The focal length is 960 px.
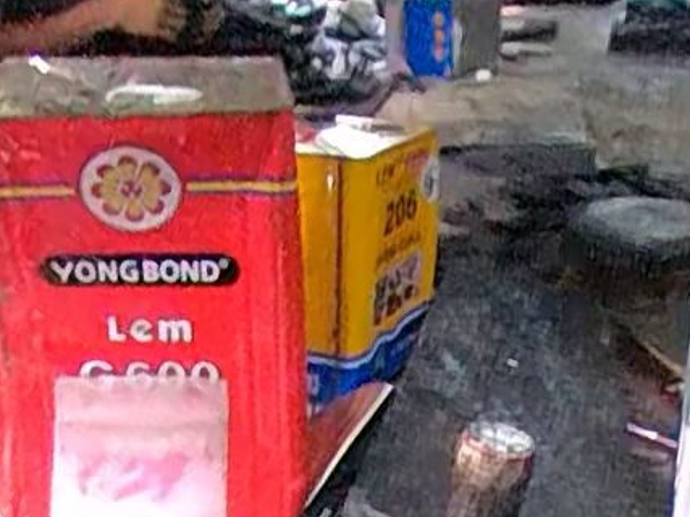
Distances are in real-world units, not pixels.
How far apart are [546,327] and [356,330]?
31.8cm

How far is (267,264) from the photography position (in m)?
0.71

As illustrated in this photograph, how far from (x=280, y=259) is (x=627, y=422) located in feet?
1.50

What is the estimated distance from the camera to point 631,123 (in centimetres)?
236.9

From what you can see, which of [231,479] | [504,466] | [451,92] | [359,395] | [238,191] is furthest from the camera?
[451,92]

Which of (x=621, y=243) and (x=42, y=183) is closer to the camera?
(x=42, y=183)

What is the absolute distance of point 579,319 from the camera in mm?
1208

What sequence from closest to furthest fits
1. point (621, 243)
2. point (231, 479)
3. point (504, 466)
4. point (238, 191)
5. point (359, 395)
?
1. point (504, 466)
2. point (238, 191)
3. point (231, 479)
4. point (359, 395)
5. point (621, 243)

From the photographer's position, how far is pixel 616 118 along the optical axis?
239.5cm

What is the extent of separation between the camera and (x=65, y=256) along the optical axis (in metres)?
0.69

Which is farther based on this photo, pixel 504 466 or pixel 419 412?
pixel 419 412

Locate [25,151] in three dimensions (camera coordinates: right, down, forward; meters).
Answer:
(-0.213, -0.071, 0.651)

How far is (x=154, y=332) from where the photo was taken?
2.381 ft

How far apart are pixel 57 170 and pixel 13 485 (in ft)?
0.85

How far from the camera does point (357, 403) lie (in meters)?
0.88

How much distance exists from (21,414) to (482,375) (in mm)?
468

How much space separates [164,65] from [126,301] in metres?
0.22

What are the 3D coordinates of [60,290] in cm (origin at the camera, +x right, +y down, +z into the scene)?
(-20.7, 2.3, 70.5)

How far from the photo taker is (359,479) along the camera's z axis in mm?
828

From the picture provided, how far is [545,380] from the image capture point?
1.01 metres

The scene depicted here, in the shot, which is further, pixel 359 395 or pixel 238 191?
pixel 359 395

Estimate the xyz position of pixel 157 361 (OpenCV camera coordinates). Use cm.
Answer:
(-14.3, 7.9, 73.4)

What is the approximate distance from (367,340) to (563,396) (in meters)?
0.21
